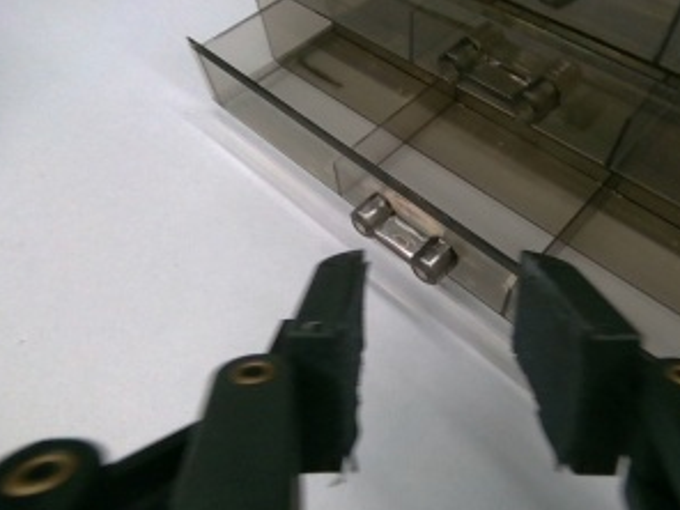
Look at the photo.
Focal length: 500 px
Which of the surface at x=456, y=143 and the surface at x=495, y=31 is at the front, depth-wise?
surface at x=495, y=31
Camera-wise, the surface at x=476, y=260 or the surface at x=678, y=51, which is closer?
surface at x=678, y=51
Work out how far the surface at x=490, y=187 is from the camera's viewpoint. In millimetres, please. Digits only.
174
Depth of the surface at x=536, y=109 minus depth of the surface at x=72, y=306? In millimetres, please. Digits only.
-52
